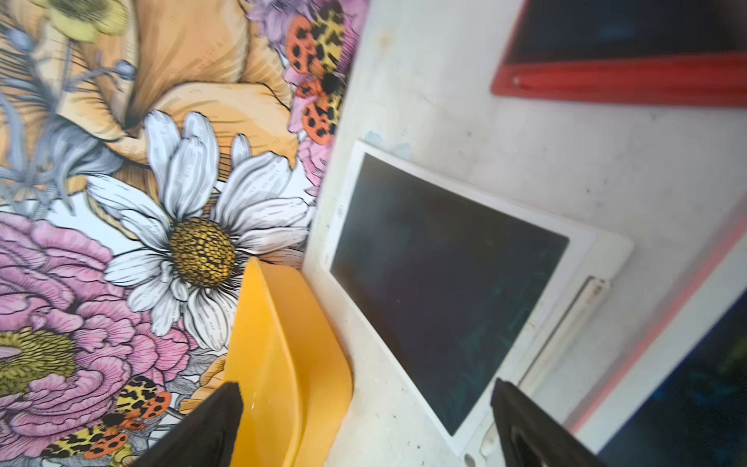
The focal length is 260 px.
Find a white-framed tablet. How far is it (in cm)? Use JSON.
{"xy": [592, 255], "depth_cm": 12.7}
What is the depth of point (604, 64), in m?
0.128
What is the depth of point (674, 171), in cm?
11.1
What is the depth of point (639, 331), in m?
0.114
